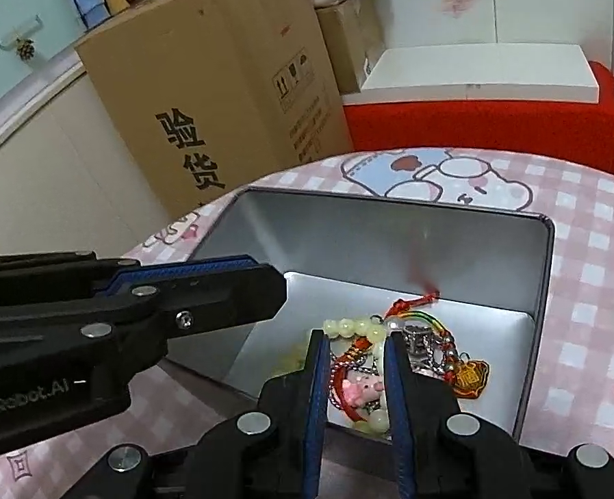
How far does point [519, 131] sit from point [65, 58], in mm?
Answer: 1150
How far does point [107, 387] sit from point [504, 2], in mm?
Answer: 1310
How far does point [42, 0] sit from point [354, 80], in mm?
Answer: 851
What's the range from the camera to point [65, 58], in mm?
Answer: 860
Is point [519, 131] more in the foreground than point [519, 235]? (yes/no)
Answer: no
Do you think point [107, 387] or point [504, 2] is closer to the camera?
Answer: point [107, 387]
Compute the depth of point [354, 80] in camera coordinates. (Unit: mm)
Answer: 1041
